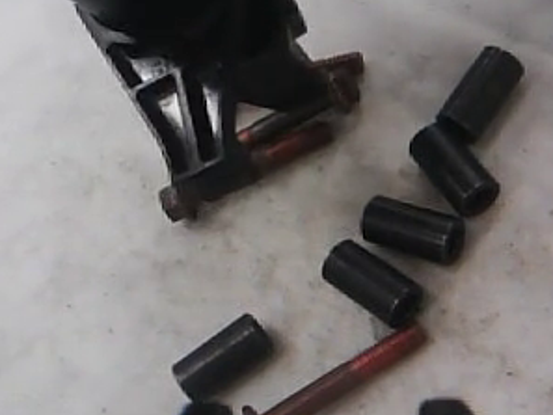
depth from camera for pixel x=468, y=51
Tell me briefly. Seen from the camera, pixel x=468, y=51 lies at a depth of 14.3 in.
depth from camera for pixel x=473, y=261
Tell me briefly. Seen from the camera, pixel x=473, y=261 lies at a depth of 12.7 in.
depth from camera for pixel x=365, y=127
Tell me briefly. Seen from the camera, pixel x=365, y=127 lies at a depth of 14.4 in.
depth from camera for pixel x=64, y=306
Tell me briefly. Seen from the camera, pixel x=64, y=306 lies at a depth of 15.2 in.
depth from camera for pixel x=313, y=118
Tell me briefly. Seen from the camera, pixel x=313, y=118 lies at a depth of 14.7 in.
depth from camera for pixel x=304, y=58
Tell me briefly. Seen from the camera, pixel x=304, y=58 lies at a depth of 12.0 in.
